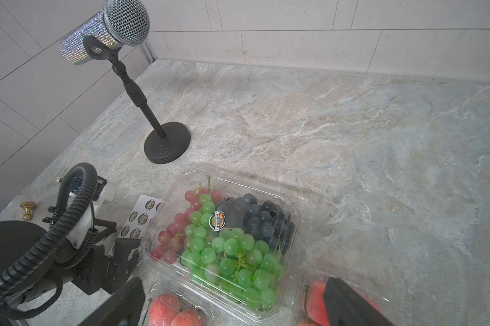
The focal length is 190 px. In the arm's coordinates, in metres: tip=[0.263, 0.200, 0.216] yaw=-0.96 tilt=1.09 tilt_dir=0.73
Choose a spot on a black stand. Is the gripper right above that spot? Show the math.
Black stand: pixel (168, 140)
Where the gripper would land: (261, 306)
Error right in the image ≈ -0.197 m
Error up in the image ≈ 0.309 m
Image right, in the arm's axes = (cos(yaw), sin(yaw)) = (cos(-0.96), sin(-0.96)) = (0.574, -0.819)
Image up, in the arm's axes = (-sin(yaw), cos(yaw)) = (0.819, 0.574)
Move = error right × image right + error up × image up = -0.197 × (0.574, -0.819) + 0.309 × (0.819, 0.574) = (0.140, 0.339) m
New position = tip + move = (0.263, 0.200) + (0.140, 0.339) = (0.403, 0.539) m
Length of the move = √(0.140² + 0.339²) = 0.367 m
Lined up (within 0.02 m)? 0.367 ≥ 0.02, so no
